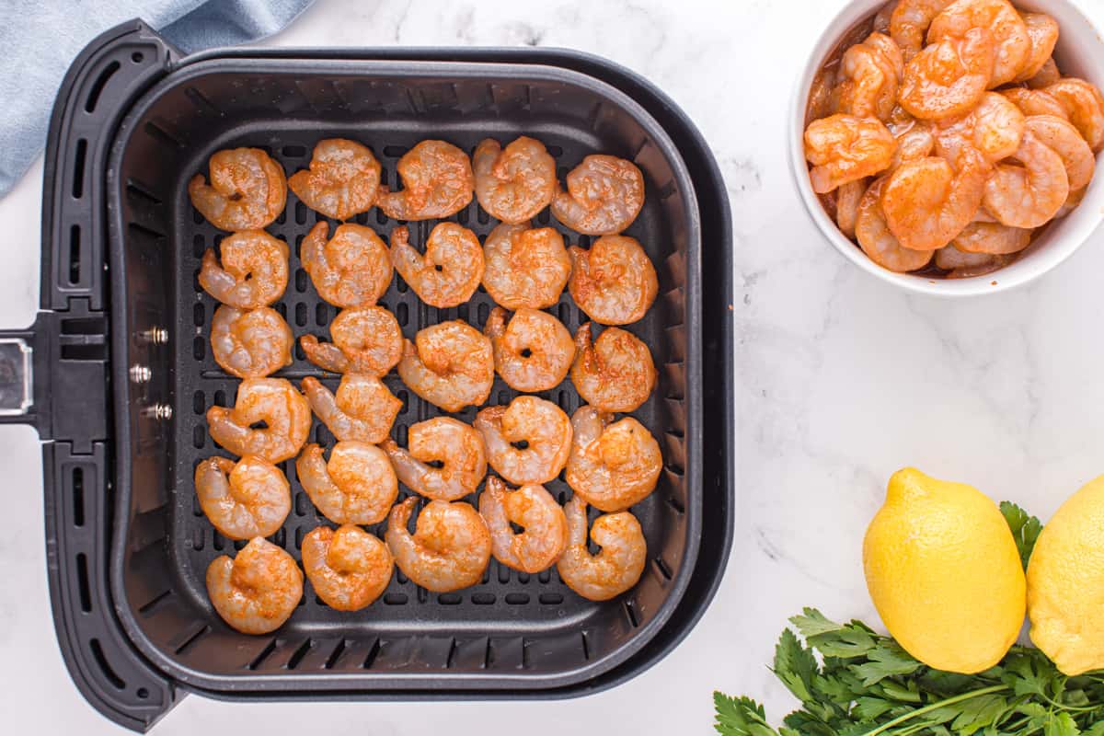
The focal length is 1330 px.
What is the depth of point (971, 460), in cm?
59.5
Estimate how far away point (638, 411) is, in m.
0.59
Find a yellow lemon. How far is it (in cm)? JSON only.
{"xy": [944, 571], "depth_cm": 52.3}
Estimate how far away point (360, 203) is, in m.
0.57
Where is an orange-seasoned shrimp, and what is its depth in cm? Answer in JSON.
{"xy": [607, 559], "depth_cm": 57.1}
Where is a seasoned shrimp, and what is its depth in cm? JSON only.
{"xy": [612, 460], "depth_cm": 57.0}
